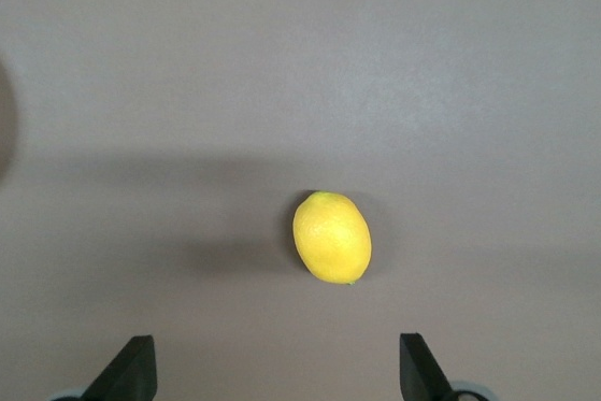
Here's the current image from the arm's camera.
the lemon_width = 2.6 in.
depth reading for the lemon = 13.2 in.
